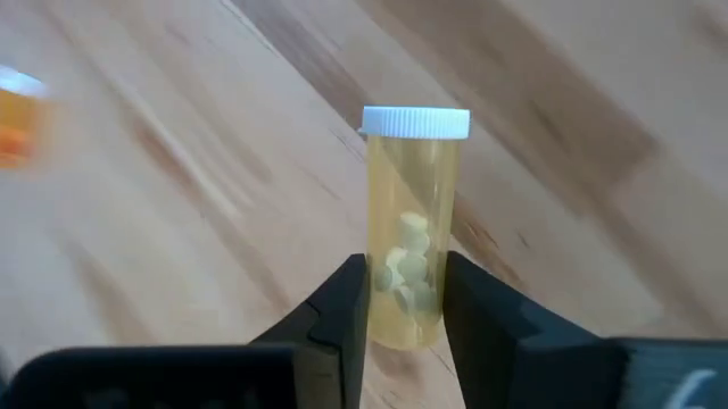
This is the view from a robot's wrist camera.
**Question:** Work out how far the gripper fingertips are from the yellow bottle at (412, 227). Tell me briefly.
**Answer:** Straight-line range from the fingertips to the yellow bottle at (412, 227): 0.8in.

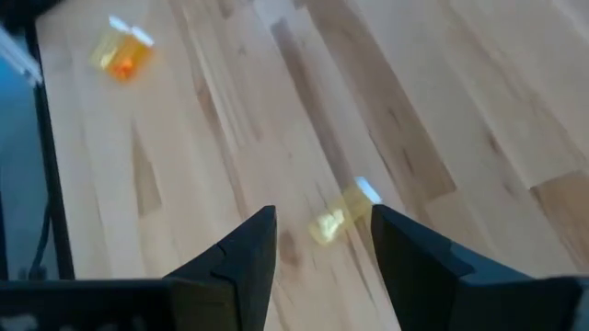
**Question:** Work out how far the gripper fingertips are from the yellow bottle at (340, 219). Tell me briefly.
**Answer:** Straight-line range from the fingertips to the yellow bottle at (340, 219): 5.9in.

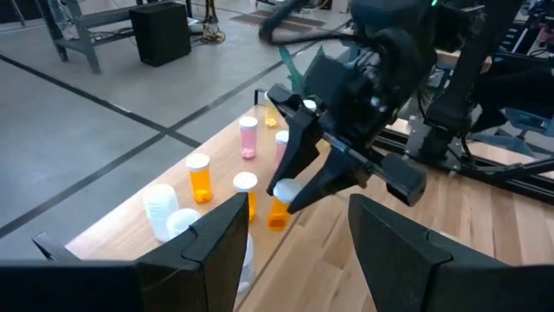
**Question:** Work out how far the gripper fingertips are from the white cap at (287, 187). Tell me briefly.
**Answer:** Straight-line range from the fingertips to the white cap at (287, 187): 6.9in.

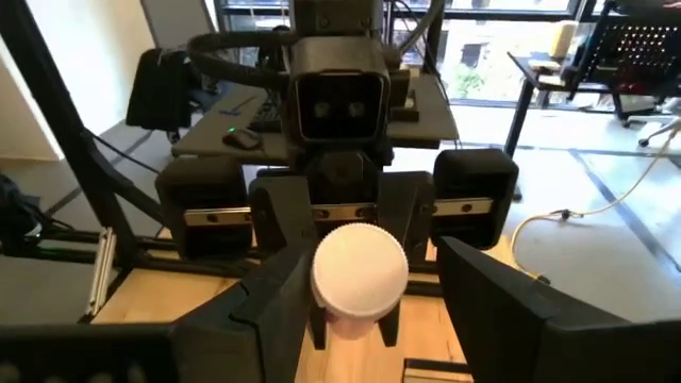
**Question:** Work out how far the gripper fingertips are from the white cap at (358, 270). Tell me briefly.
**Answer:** Straight-line range from the fingertips to the white cap at (358, 270): 0.7in.

